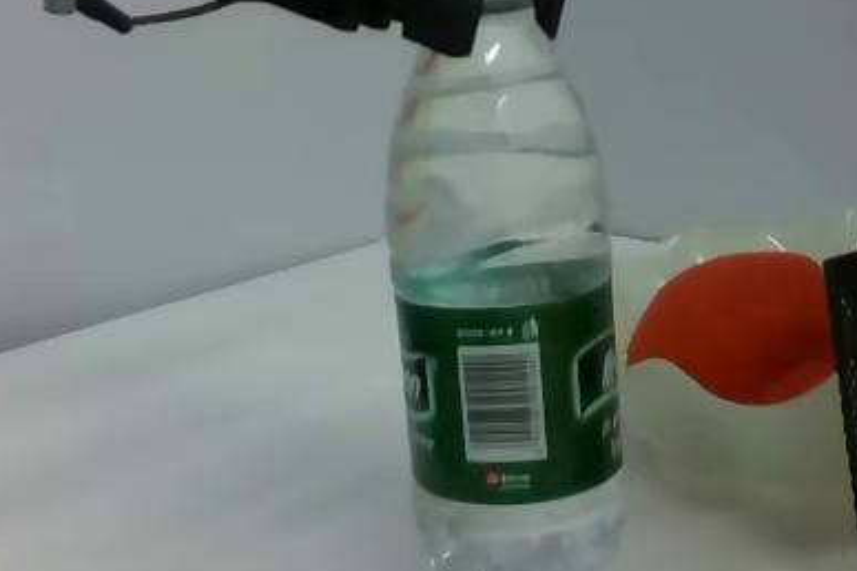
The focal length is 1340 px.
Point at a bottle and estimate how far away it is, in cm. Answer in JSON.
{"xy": [501, 253], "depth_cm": 35.3}
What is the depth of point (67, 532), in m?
0.554
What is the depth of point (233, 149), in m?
0.939
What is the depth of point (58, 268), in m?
0.897
